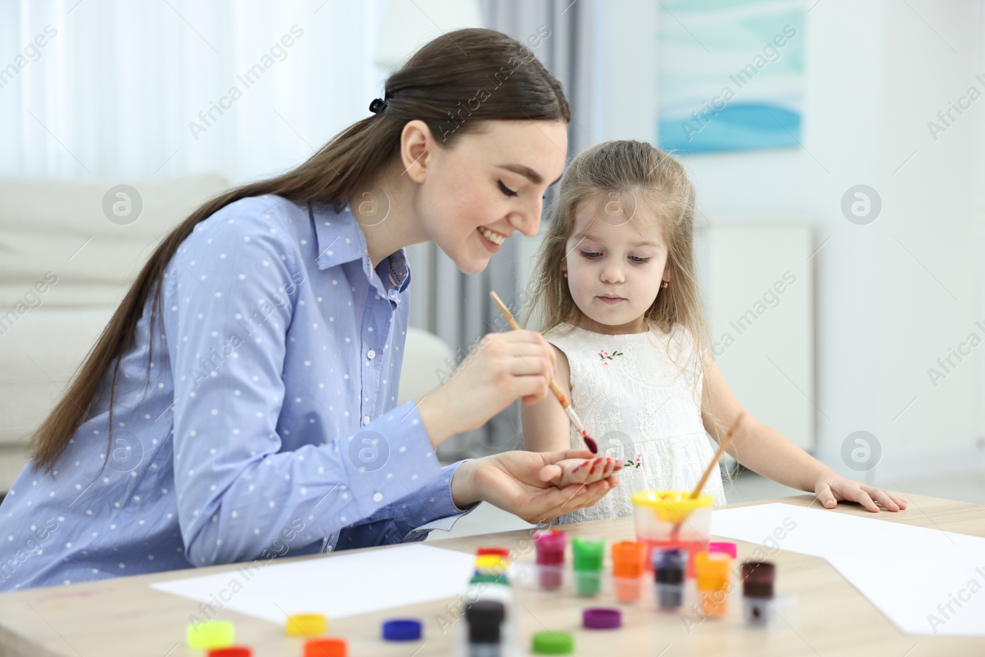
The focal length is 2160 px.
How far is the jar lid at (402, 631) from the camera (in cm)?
163.4
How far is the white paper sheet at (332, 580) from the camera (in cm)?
177.5
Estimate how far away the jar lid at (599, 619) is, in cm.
167.0
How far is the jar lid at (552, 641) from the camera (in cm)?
161.3
